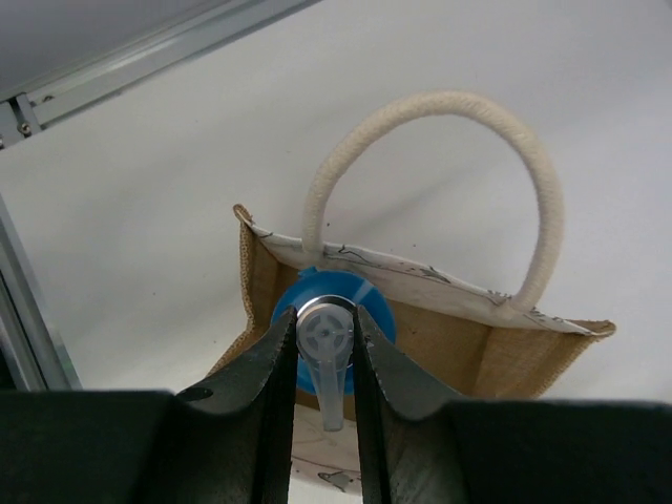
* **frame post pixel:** <32, 305>
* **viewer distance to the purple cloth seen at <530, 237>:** not in the image
